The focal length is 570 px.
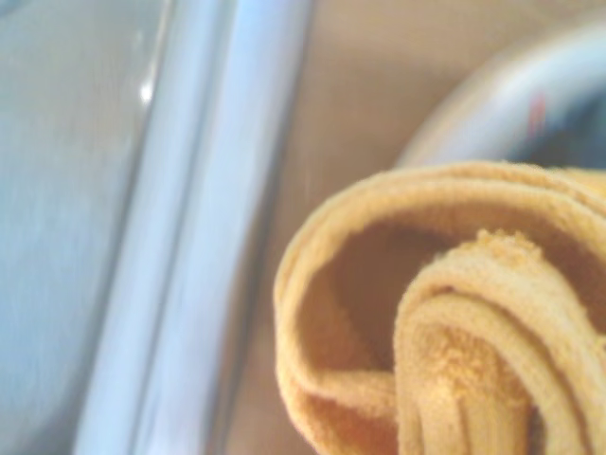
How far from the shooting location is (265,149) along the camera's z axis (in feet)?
0.63

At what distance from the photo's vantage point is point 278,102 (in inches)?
7.65

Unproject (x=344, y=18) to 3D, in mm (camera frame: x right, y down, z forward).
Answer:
(12, -75, 203)

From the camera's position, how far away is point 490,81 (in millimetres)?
187

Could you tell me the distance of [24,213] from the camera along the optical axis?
0.588 ft

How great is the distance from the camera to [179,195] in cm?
18.5

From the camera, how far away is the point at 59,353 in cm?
17.7

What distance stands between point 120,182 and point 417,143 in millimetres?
98

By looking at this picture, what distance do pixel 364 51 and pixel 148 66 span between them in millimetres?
75

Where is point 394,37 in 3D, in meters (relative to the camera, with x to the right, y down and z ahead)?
(0.030, -0.070, 0.206)

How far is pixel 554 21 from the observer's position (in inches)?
8.53

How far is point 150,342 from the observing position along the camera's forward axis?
0.18 m

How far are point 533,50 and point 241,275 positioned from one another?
0.395ft

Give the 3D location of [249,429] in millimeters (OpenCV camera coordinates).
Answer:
(-20, 64, 183)

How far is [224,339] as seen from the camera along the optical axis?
0.602 ft

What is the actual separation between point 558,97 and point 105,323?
163mm

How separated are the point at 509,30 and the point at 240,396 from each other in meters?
0.16
